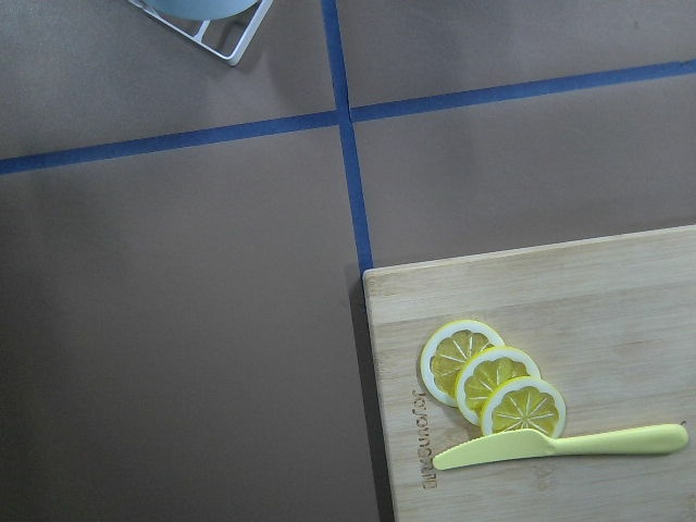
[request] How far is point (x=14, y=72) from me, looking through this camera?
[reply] The picture puts point (x=14, y=72) at a depth of 34.6 cm.
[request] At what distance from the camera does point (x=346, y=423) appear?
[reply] From the viewpoint of this photo, point (x=346, y=423) is 36.1 cm away.
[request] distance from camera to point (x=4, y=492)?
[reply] The depth of point (x=4, y=492) is 36.1 cm.
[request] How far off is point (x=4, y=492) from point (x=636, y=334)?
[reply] distance from point (x=636, y=334) to point (x=4, y=492) is roughly 46.0 cm
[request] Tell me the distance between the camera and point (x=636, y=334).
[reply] Along the camera's viewing axis, point (x=636, y=334) is 34.4 cm out.
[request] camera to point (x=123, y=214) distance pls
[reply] The range from the camera to point (x=123, y=214) is 35.3 cm.
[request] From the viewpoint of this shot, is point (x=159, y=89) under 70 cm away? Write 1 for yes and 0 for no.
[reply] 1
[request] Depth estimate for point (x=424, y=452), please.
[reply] The depth of point (x=424, y=452) is 34.8 cm.
